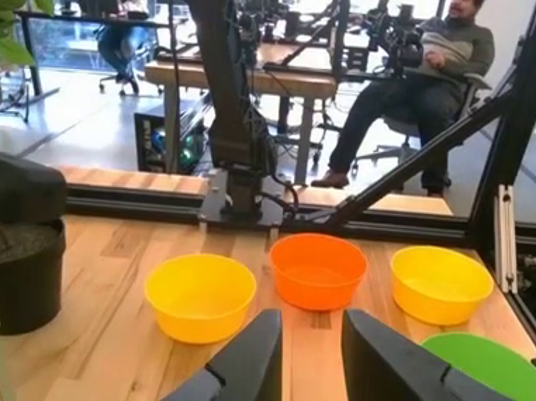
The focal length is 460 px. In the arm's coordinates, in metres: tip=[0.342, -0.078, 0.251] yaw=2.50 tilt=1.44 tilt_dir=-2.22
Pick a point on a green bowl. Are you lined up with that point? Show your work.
Green bowl: at (471, 353)
Where the gripper would land if it went straight down: below the picture
Error right in the picture ≈ 0.192 m
Error up in the picture ≈ 0.266 m
Picture right, in the arm's axes = (cos(yaw), sin(yaw)) = (cos(2.50), sin(2.50)) = (-0.801, 0.598)
Picture up, in the arm's axes = (-sin(yaw), cos(yaw)) = (-0.598, -0.801)
Move = error right · picture right + error up · picture up = 0.192 · (-0.801, 0.598) + 0.266 · (-0.598, -0.801) = (-0.313, -0.098) m
Goal = tip + move = (0.342, -0.078) + (-0.313, -0.098) = (0.029, -0.176) m
Distance to move = √((-0.313)² + (-0.098)²) = 0.328 m
Lined up (within 0.02 m)? 0.328 ≥ 0.02, so no
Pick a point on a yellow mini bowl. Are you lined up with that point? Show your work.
Yellow mini bowl: at (203, 284)
Where the gripper would land if it went straight down: below the picture
Error right in the picture ≈ -0.086 m
Error up in the picture ≈ 0.375 m
Picture right, in the arm's axes = (cos(yaw), sin(yaw)) = (cos(2.50), sin(2.50)) = (-0.801, 0.598)
Picture up, in the arm's axes = (-sin(yaw), cos(yaw)) = (-0.598, -0.801)
Move = error right · picture right + error up · picture up = -0.086 · (-0.801, 0.598) + 0.375 · (-0.598, -0.801) = (-0.155, -0.352) m
Goal = tip + move = (0.342, -0.078) + (-0.155, -0.352) = (0.187, -0.430) m
Distance to move = √((-0.155)² + (-0.352)²) = 0.385 m
Lined up (within 0.02 m)? 0.385 ≥ 0.02, so no
